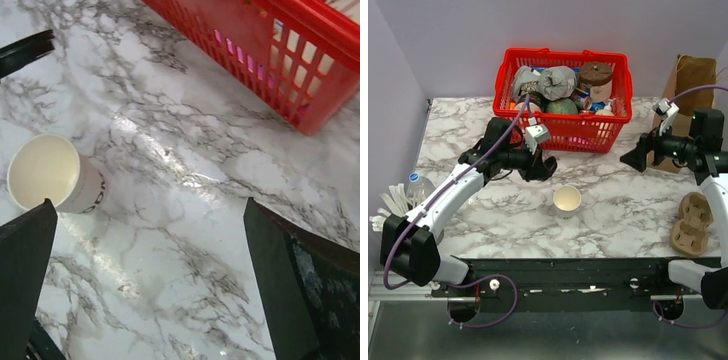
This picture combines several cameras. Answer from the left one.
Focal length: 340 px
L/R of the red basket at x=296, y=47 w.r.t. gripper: Right.
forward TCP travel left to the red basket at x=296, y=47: 0.148 m.
